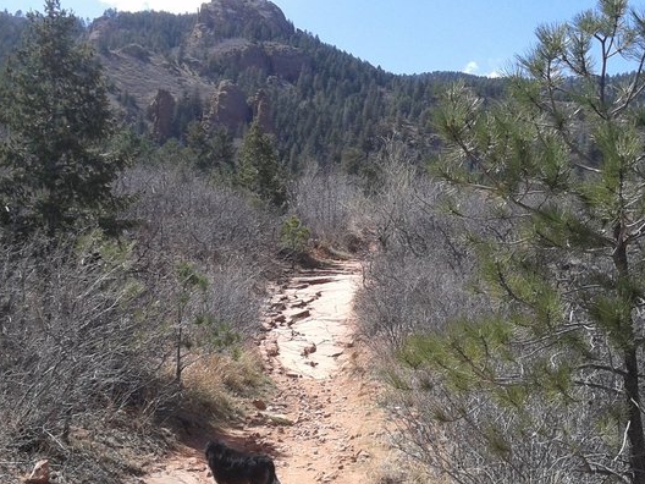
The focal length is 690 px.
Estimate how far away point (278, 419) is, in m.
7.848
